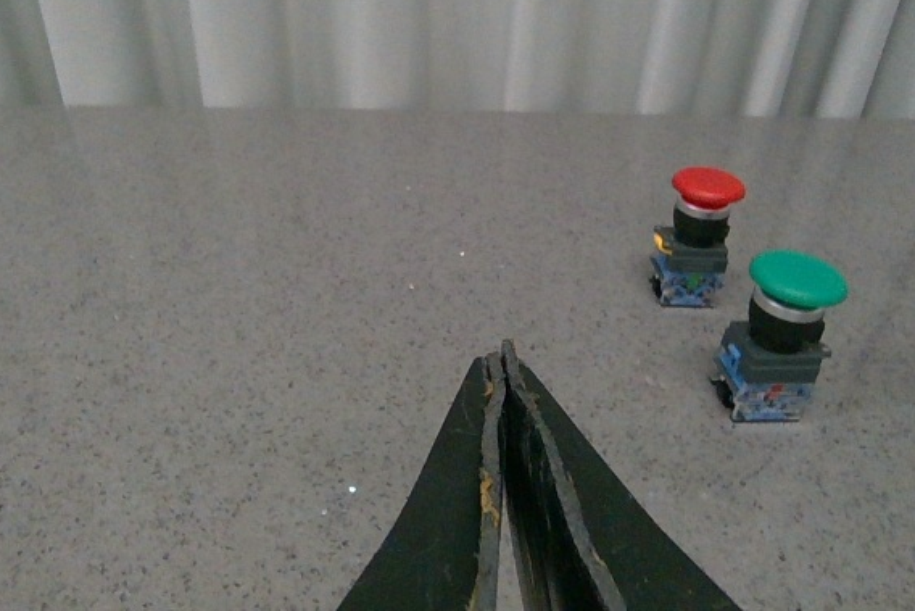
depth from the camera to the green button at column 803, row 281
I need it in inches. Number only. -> 10.5
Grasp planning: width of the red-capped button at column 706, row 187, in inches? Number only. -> 1.4
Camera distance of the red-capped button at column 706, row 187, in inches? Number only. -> 13.4
